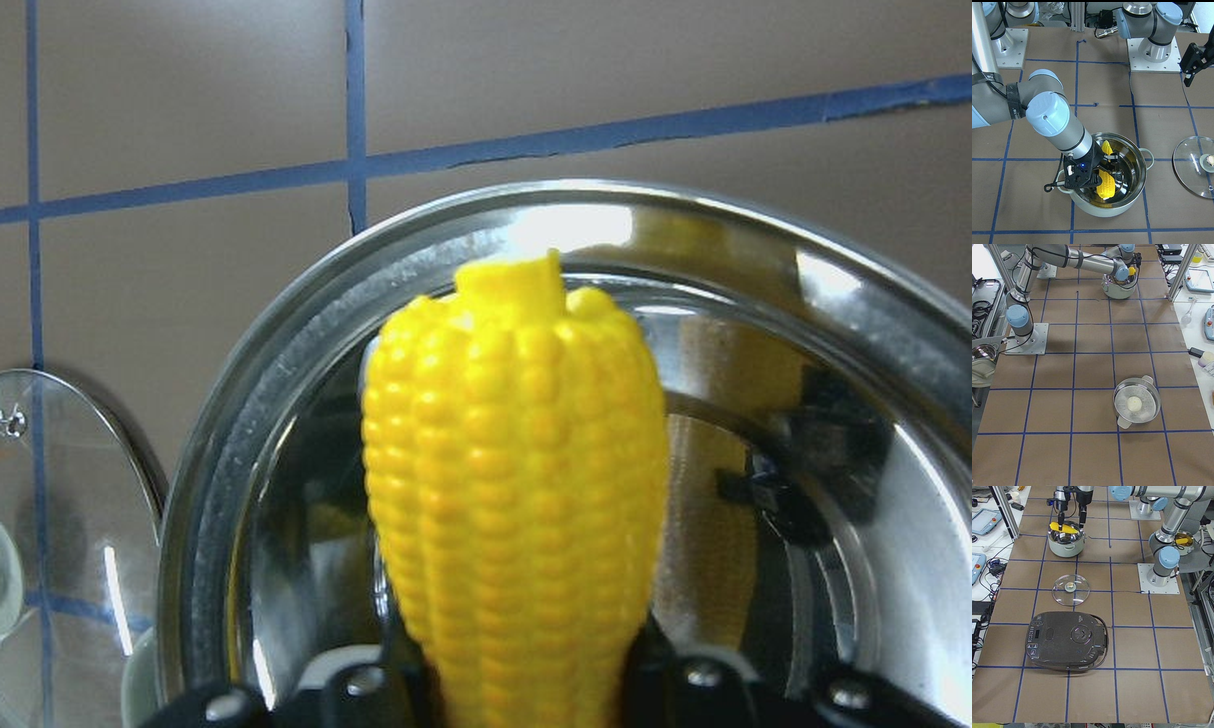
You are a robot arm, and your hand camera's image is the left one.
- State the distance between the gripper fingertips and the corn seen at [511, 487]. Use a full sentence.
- The gap from the gripper tips to the corn seen at [511, 487] is around 5.4 centimeters.
